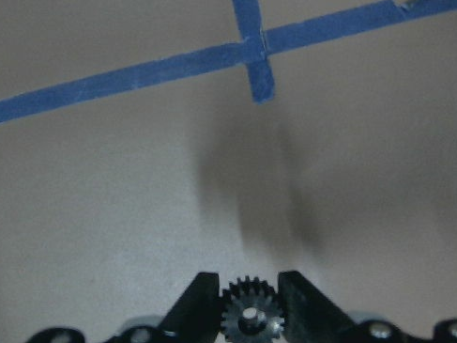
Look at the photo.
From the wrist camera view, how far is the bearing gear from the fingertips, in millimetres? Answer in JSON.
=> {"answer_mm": 20}
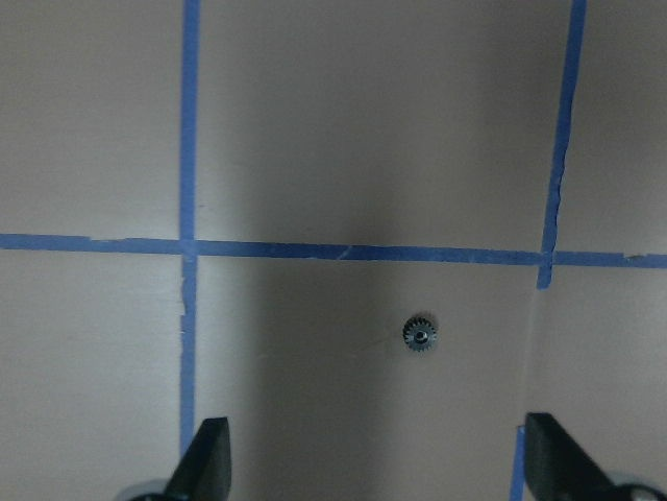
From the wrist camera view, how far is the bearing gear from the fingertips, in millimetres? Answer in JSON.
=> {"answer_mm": 178}
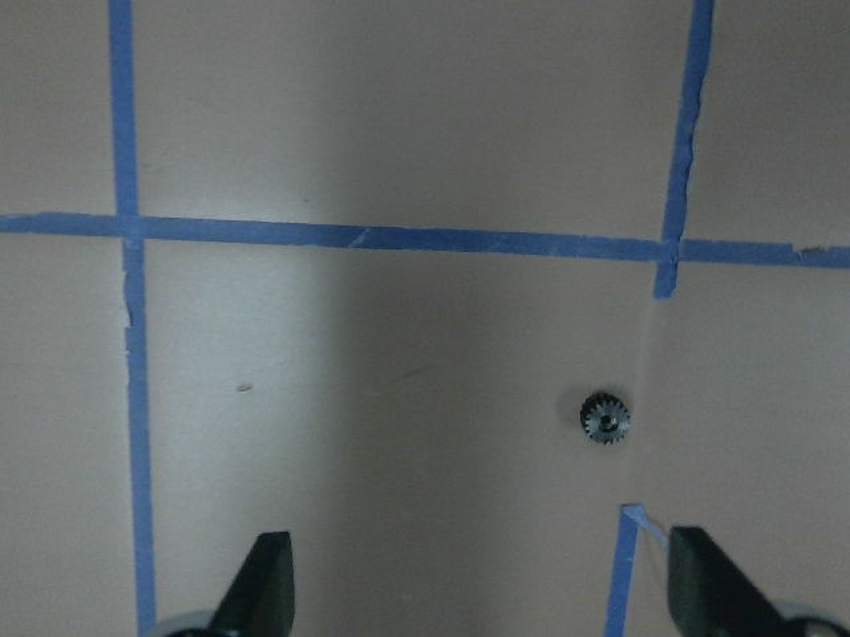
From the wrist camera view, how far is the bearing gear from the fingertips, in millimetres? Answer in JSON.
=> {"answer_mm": 147}
